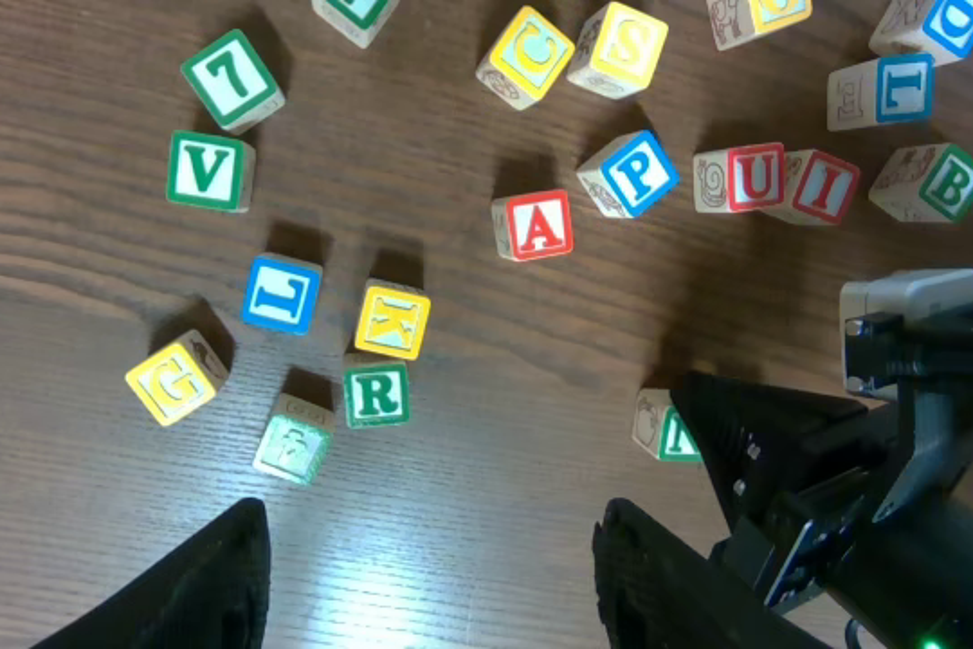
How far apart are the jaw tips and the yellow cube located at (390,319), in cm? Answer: Roughly 18.0 cm.
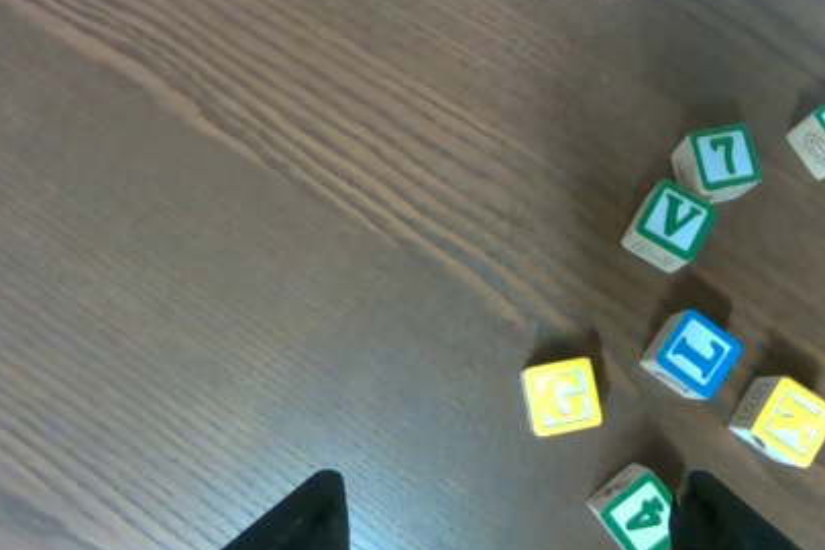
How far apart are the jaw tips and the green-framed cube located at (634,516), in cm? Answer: Roughly 20.9 cm.
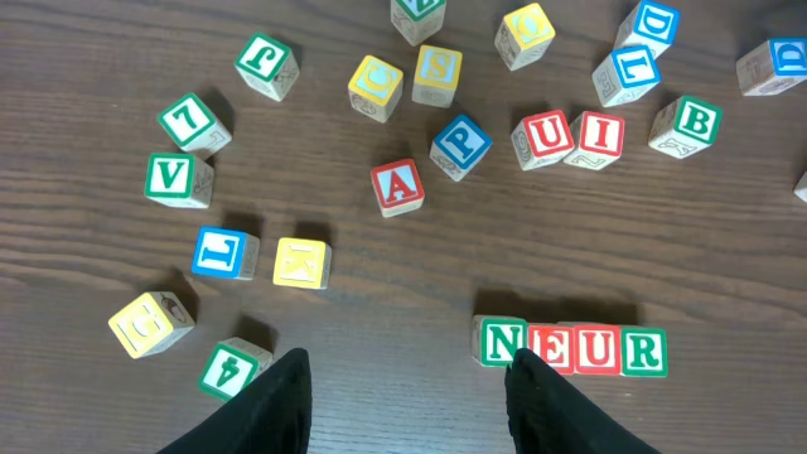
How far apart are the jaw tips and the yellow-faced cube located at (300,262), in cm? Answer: Roughly 17.9 cm.
